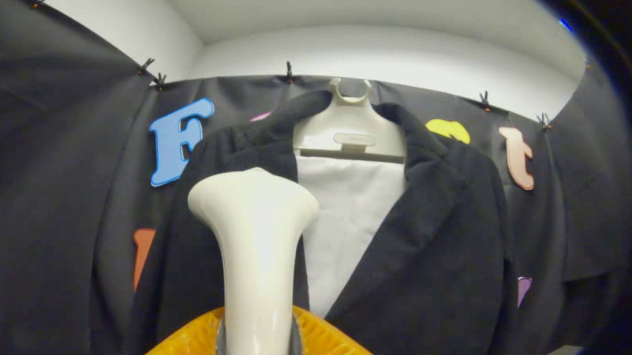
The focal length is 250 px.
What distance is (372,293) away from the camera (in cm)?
18.5

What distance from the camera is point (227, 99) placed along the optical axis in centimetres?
85.6

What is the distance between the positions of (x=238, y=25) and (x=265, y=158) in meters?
2.105

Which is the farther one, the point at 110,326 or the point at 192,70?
the point at 192,70

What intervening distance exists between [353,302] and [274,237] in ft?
0.365

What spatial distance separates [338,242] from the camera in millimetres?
221

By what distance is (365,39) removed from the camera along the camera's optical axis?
1.476 metres

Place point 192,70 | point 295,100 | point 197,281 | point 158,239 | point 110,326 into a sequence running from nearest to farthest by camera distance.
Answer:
point 197,281 < point 158,239 < point 295,100 < point 110,326 < point 192,70

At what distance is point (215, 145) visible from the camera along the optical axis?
28.9 cm

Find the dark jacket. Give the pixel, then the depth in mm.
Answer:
(429, 257), 203 mm

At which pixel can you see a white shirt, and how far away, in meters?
(350, 233), 0.225 meters

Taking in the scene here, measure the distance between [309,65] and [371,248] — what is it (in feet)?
4.813

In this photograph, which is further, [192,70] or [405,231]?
[192,70]

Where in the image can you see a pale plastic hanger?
(349, 127)

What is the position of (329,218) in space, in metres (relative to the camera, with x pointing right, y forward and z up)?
(0.013, 0.233, -0.043)

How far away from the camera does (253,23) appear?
1.665 meters

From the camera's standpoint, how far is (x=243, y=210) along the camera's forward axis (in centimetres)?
13.5

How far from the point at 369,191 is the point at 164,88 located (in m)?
1.039

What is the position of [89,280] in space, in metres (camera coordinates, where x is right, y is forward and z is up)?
(-0.658, 0.463, -0.339)

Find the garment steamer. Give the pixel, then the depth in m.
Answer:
(254,273), 0.112 m

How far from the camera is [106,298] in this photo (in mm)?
474
